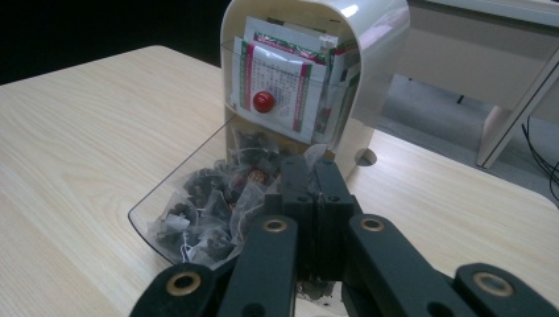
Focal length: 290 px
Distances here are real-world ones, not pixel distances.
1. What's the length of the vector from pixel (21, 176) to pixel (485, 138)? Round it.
Around 194cm
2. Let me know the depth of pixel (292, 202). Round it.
Around 8cm
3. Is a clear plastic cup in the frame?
Nope
